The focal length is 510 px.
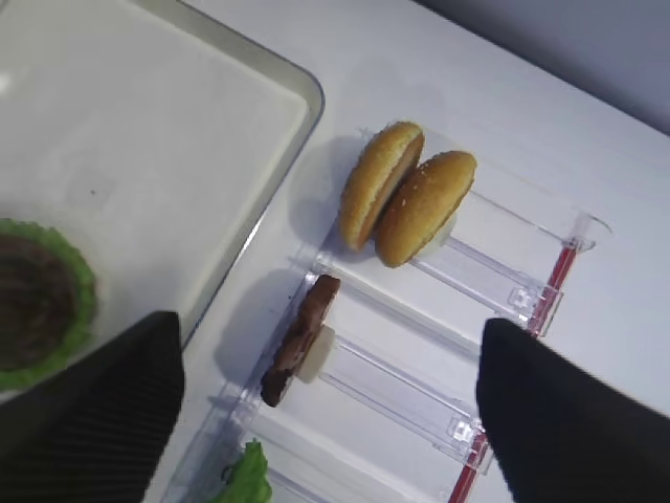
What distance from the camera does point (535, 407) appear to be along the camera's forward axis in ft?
0.304

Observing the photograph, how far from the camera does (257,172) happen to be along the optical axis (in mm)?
404

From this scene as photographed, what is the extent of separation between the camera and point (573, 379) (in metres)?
0.089

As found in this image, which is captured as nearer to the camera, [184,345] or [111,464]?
[111,464]

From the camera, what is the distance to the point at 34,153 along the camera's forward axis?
39.6 cm

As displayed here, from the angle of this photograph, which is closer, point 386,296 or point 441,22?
point 386,296

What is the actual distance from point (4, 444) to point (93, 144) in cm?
38.0

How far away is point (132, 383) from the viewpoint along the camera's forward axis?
0.310ft

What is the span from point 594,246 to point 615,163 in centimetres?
7.2

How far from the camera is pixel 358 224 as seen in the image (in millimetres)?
318

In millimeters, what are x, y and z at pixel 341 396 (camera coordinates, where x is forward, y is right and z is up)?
(382, 3, -120)

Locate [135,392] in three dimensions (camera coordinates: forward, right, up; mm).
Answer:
(96, -38, -29)

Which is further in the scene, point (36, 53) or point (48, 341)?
point (36, 53)

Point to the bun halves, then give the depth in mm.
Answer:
[405, 204], 320 mm

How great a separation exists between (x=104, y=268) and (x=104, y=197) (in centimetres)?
5.5

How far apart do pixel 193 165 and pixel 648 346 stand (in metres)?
0.381

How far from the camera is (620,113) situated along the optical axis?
1.408 feet

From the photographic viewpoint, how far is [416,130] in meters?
0.320
